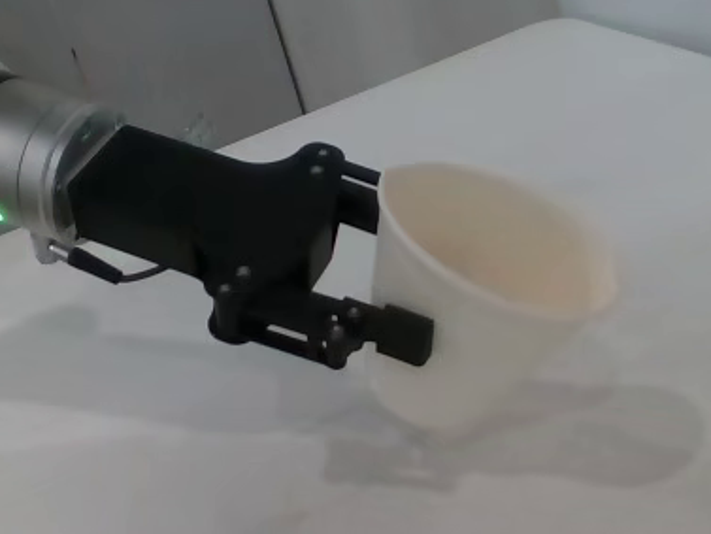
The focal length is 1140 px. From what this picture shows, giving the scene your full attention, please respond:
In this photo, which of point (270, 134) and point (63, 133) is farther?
point (270, 134)

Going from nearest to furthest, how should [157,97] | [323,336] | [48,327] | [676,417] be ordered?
1. [323,336]
2. [676,417]
3. [48,327]
4. [157,97]

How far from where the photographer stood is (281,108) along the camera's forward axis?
1875 millimetres

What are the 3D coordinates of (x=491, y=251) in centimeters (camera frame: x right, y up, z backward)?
(4.9, 0.5, -41.4)

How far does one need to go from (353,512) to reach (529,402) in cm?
8.6

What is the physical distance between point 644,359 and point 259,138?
39.2 centimetres

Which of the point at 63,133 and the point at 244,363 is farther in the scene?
the point at 244,363

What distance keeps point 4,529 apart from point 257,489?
0.107 m

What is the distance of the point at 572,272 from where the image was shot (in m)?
0.402

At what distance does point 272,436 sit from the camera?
1.569 feet

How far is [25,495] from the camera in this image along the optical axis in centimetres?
48.4

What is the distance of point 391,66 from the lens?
4.835 feet

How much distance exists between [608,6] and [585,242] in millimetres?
452

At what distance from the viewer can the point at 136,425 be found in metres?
0.510

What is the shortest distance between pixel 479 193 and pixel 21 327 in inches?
12.50

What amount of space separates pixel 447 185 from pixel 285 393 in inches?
5.68

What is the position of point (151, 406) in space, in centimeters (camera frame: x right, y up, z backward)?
(-9.3, -6.4, -52.1)

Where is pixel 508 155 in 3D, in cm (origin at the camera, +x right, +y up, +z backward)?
(9.0, 6.5, -67.0)

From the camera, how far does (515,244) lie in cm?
41.3

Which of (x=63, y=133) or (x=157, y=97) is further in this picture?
(x=157, y=97)

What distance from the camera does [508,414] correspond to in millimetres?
456

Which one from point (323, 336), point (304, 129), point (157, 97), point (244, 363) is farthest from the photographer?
point (157, 97)

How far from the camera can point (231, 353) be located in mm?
546
